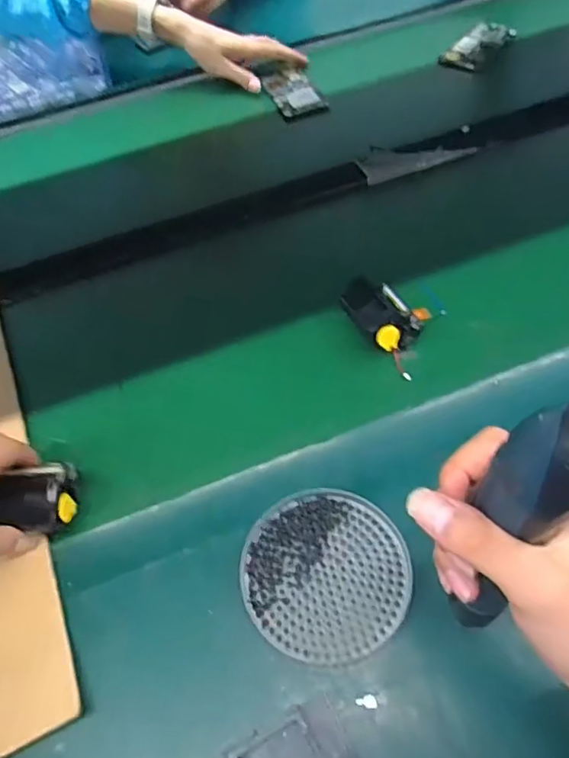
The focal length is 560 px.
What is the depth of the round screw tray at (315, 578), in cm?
39.6
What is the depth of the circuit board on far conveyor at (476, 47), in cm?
82.9
